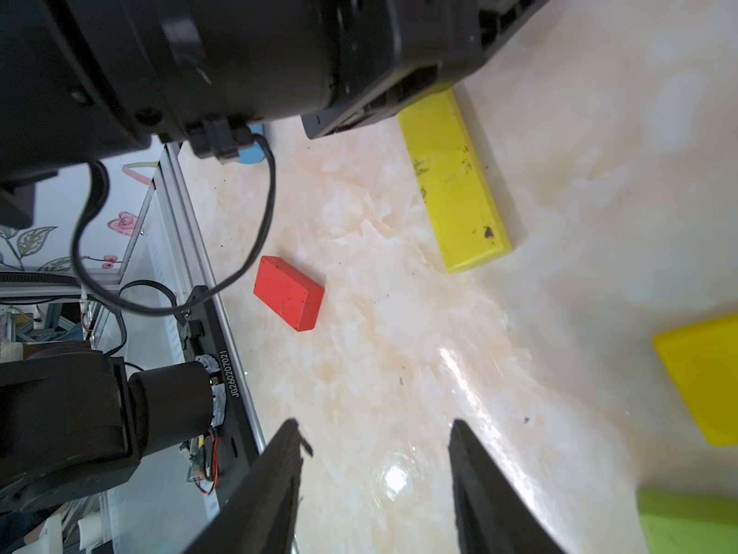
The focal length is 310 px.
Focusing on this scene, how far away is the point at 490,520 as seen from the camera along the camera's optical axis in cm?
6.4

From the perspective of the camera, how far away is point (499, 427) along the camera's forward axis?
0.456 feet

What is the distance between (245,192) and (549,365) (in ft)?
0.871

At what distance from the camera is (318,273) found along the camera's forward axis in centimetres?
21.9

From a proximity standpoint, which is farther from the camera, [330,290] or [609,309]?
[330,290]

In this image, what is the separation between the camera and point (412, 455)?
169 millimetres

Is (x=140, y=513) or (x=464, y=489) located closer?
(x=464, y=489)

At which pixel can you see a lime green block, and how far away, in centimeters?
(703, 523), 8.8 centimeters

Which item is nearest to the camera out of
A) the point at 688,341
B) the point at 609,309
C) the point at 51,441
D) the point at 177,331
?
the point at 688,341

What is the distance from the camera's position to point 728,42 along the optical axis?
0.313ft

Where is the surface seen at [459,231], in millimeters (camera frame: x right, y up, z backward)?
(41, 20, -139)

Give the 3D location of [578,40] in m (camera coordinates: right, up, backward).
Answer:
(0.087, 0.091, -0.122)

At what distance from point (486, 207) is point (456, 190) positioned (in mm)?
17

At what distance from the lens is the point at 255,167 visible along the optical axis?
275mm

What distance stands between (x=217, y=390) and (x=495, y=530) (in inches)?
10.58

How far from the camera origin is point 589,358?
118 mm

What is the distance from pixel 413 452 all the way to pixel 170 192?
409 millimetres

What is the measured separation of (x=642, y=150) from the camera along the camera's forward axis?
0.358 ft
